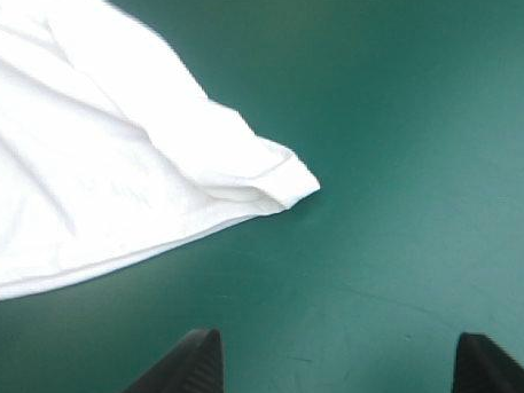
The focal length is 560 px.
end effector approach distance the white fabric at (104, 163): 0.24 m
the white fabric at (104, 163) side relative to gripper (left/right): left
